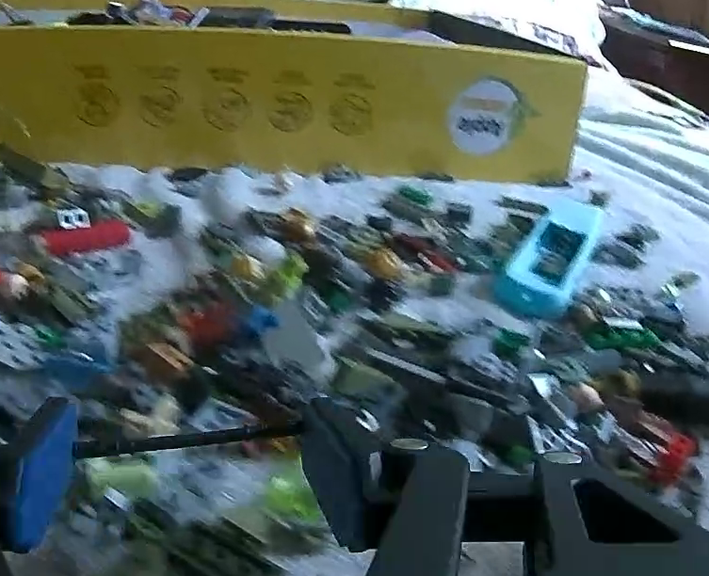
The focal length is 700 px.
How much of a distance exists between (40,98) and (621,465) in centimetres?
37.2

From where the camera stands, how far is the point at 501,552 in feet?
0.604

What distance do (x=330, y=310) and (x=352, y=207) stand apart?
0.415 feet

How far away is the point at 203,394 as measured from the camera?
0.739 ft

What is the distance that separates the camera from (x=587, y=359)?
10.82 inches

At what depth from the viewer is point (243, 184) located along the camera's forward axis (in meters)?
0.402

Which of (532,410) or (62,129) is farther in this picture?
(62,129)

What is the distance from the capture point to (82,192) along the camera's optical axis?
0.349 meters

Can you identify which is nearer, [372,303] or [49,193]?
[372,303]

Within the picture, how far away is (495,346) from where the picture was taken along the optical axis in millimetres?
275

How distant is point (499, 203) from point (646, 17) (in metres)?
1.657

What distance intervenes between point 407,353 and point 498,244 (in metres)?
0.125

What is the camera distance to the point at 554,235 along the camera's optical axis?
1.268 ft

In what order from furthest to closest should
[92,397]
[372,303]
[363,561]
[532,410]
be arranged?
[372,303], [532,410], [92,397], [363,561]

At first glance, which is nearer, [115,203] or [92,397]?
[92,397]

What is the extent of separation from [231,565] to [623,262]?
11.42 inches

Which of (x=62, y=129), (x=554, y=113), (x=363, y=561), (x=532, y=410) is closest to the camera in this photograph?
(x=363, y=561)

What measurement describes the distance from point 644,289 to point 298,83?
0.240 metres

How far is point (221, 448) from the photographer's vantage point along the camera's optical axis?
211 mm

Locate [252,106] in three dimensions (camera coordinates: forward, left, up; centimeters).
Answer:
(42.6, 6.2, 11.3)

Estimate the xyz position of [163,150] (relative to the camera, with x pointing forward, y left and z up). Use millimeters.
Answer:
(426, 120, 88)

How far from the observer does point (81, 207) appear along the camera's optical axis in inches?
13.37

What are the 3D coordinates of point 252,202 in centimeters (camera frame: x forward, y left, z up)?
(38.1, 5.5, 4.7)
